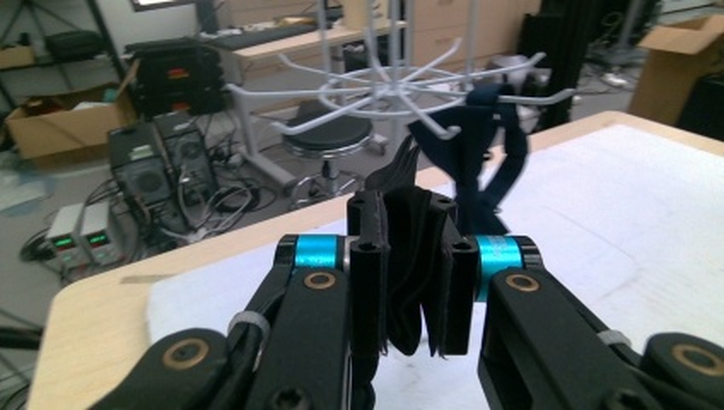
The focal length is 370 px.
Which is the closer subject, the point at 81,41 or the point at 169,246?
the point at 169,246

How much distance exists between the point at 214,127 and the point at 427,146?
8.043ft

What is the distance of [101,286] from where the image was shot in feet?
1.382

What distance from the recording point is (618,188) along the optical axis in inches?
19.67

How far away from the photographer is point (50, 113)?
1.929m

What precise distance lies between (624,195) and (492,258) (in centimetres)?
51.5

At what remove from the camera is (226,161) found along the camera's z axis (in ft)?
6.349

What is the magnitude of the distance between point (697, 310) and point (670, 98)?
215.1 centimetres

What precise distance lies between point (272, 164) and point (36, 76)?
1799 millimetres

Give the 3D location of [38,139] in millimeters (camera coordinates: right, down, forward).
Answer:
(-1714, -347, 1944)

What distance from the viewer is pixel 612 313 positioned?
0.336 m

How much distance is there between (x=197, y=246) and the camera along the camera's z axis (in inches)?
18.41

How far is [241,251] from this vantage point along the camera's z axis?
44.7 centimetres

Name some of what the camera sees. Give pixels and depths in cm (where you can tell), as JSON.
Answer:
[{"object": "white wire rack", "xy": [402, 81]}, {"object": "folded black strap", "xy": [414, 257], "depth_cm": 9.4}]

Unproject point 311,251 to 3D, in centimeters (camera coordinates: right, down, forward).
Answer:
(-1.2, 1.1, 8.5)

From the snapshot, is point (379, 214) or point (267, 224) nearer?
point (379, 214)

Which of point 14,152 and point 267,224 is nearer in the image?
point 267,224

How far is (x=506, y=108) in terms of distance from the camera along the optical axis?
220 millimetres
